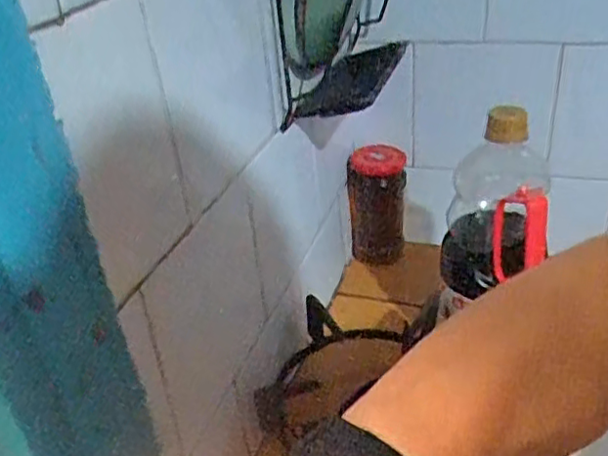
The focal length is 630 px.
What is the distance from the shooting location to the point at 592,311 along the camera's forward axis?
0.25 meters

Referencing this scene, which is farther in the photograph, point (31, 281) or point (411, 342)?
point (411, 342)

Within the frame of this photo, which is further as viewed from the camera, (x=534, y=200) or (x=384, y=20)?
(x=384, y=20)

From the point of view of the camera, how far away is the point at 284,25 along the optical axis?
496 mm

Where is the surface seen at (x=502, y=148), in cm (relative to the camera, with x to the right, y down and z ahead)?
(17.8, -7.1, 56.9)

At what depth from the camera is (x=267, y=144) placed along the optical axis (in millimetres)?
539

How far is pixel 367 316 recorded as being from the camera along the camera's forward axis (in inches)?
29.83

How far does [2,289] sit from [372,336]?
446mm

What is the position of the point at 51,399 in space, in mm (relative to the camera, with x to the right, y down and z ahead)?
(-125, 85, 313)

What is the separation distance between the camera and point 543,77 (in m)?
0.56

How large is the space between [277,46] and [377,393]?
1.142 ft

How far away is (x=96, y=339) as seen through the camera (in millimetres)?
330

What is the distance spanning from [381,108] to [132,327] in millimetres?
528

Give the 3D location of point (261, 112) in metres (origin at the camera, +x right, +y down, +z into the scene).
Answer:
(-0.036, -0.097, 0.534)

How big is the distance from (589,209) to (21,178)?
788mm

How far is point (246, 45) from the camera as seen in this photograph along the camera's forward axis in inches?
20.02

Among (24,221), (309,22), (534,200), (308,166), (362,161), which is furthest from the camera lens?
(362,161)

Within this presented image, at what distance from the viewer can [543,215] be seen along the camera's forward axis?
595 mm

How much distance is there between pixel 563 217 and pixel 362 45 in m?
0.37

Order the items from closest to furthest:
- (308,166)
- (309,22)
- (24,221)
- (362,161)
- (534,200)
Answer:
1. (24,221)
2. (309,22)
3. (534,200)
4. (308,166)
5. (362,161)

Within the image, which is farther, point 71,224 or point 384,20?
point 384,20

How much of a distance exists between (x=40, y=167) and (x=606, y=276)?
0.24 meters

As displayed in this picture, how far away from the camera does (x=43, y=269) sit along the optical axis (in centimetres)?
29.0
